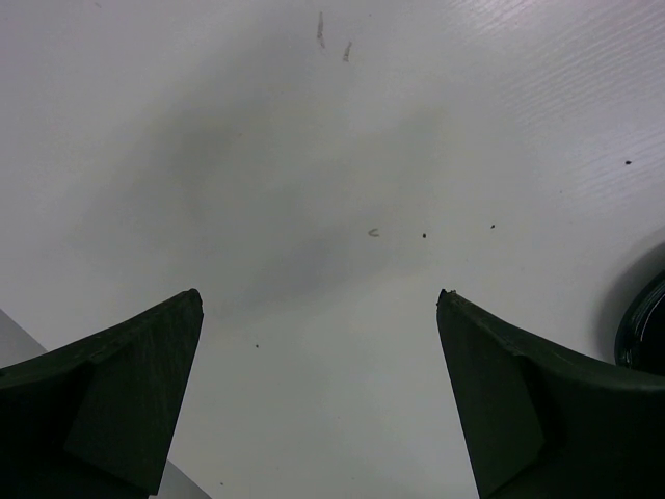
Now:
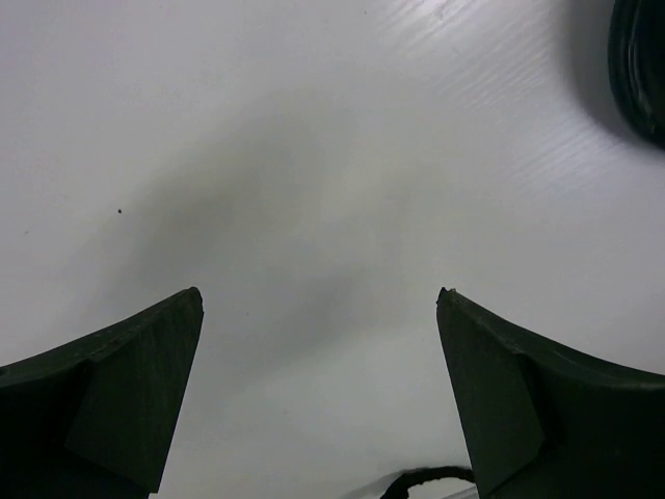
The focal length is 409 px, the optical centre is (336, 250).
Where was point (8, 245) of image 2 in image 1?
hidden
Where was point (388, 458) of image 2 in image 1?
out of view
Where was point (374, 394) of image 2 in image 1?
[424, 477]
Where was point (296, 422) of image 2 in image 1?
[360, 485]
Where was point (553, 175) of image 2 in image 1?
hidden
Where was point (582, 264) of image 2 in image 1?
hidden
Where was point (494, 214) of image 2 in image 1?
hidden
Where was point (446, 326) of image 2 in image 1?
on the gripper
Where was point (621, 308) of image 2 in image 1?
hidden
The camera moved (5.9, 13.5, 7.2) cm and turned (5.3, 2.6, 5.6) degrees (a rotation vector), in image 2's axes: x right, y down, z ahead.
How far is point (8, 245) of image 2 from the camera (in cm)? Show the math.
Match in image 1: hidden, so can't triangulate
Depth ≈ 25.1 cm
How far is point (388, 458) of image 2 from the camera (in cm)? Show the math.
Match in image 1: out of view, so can't triangulate
Depth ≈ 31.0 cm
